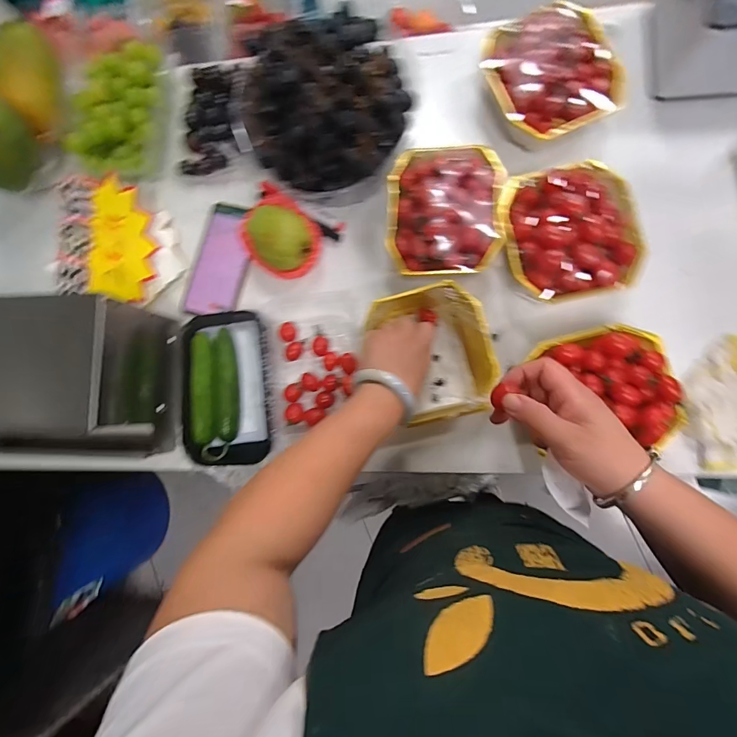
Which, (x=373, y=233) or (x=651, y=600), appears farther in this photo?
(x=373, y=233)

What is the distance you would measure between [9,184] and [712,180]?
0.91 m

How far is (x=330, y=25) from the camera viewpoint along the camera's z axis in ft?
1.42

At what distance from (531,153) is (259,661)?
60.1cm

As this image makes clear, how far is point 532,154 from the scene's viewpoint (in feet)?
1.67

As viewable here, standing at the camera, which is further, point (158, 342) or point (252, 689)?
point (158, 342)

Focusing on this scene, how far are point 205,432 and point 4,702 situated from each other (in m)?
0.76

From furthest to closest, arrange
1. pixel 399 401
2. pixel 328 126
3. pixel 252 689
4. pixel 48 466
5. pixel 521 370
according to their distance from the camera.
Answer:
pixel 48 466 → pixel 328 126 → pixel 399 401 → pixel 521 370 → pixel 252 689

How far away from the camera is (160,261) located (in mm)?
541

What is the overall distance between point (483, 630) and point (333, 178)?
484 mm

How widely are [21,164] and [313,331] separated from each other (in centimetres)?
44.6

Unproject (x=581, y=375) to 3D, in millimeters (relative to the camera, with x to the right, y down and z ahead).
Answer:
(230, 7, 417)

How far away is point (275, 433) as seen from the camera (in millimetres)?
474

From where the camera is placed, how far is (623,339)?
40.9 cm

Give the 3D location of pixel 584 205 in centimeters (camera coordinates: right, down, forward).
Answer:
(23.2, -17.5, 41.6)

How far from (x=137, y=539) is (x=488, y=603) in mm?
1314

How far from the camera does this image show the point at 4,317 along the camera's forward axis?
0.65 meters

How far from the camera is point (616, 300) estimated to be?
18.98 inches

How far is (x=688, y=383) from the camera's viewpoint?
1.474 feet

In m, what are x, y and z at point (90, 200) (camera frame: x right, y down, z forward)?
(-0.380, -0.229, 0.528)

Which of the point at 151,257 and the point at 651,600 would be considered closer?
the point at 651,600

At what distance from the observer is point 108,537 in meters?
1.06

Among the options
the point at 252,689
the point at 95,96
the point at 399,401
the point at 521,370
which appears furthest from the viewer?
the point at 95,96
